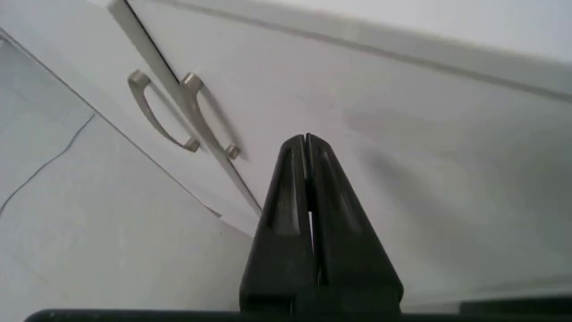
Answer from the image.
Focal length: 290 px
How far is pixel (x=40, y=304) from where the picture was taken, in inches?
37.1 inches
